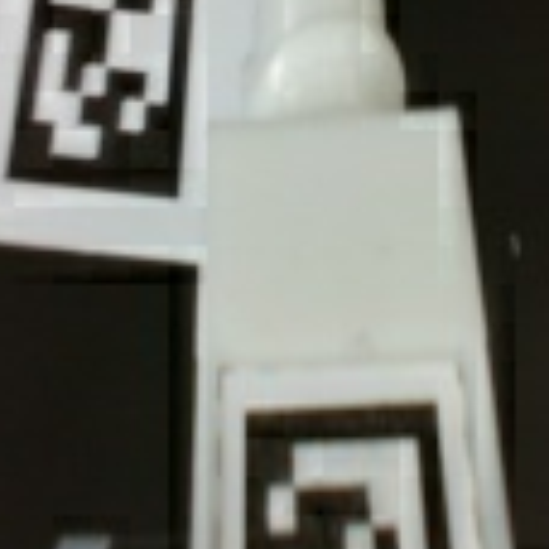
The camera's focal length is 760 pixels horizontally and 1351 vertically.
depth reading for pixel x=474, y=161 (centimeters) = 20.4
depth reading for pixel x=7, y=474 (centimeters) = 17.7
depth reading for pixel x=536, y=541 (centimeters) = 17.4
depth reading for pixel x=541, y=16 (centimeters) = 21.9
